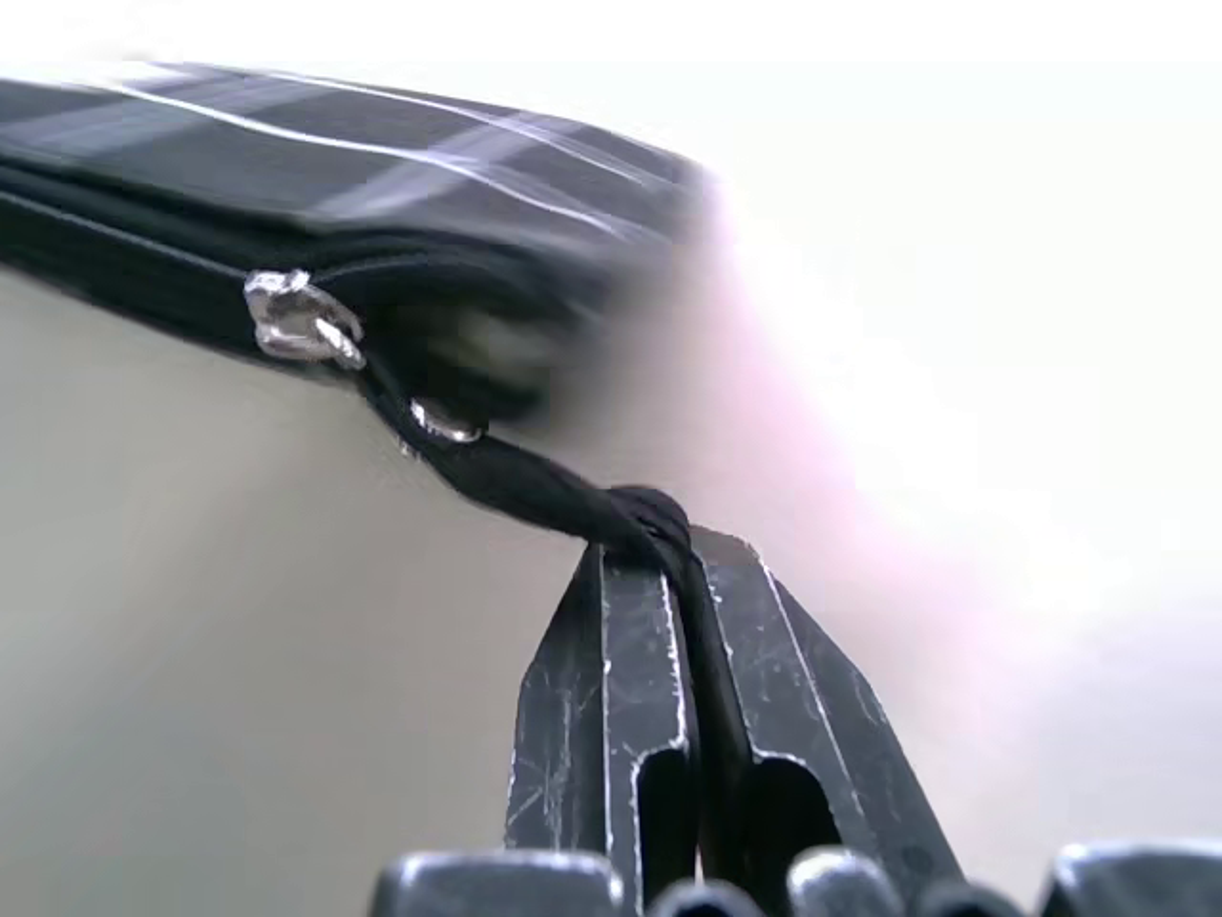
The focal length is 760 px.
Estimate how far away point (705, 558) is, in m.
0.075
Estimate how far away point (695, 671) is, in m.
0.068
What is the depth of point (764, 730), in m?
0.060
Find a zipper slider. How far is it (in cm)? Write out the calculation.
Location: (302, 323)
Edges: (252, 319), (358, 319)
Size in the image = 358 - 252 = 106 px
Physical size ≈ 1.3 cm
Depth = focal length * physical size / size in the image = 760 * 1.3 / 106 = 9.3 cm
